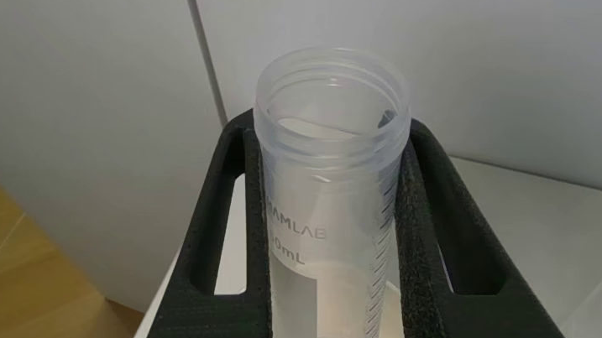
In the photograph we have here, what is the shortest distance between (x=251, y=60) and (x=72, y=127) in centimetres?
27.2

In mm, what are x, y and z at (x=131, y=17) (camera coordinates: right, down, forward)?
(-112, -100, 347)

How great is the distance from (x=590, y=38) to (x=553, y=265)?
0.12 m

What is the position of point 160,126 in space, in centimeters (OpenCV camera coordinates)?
(-11.9, -3.6, 45.2)

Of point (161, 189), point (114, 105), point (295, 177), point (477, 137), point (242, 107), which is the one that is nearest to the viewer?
point (295, 177)

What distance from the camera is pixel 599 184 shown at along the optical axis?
13.04 inches

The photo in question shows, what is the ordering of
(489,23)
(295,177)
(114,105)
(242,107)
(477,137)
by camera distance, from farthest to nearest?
(114,105) > (242,107) > (477,137) > (489,23) > (295,177)

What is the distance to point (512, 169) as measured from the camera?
343 mm

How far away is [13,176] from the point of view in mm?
750

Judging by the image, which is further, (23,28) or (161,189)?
(161,189)

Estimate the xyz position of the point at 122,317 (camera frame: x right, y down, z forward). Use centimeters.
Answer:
(-38.1, 31.4, 114.5)

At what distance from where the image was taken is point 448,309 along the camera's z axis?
7.7 cm

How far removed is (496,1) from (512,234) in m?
0.14

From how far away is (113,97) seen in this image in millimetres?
444

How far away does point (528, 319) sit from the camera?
0.08m

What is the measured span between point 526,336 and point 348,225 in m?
0.05

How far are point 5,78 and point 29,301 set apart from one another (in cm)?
84.7

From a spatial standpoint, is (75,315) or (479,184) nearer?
(479,184)

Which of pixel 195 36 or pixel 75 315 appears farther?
pixel 75 315

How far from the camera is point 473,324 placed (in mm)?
75

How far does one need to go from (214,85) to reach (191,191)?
180mm

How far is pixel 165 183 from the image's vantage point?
0.54 m

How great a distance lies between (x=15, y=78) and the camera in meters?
0.49
